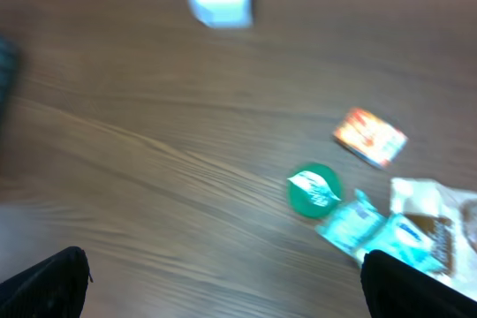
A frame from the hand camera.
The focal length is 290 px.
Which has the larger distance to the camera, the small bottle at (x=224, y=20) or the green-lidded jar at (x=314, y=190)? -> The small bottle.
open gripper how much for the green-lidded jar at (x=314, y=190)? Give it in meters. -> 0.063 meters.
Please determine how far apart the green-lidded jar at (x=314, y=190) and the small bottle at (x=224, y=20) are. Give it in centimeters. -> 32.6 centimeters.
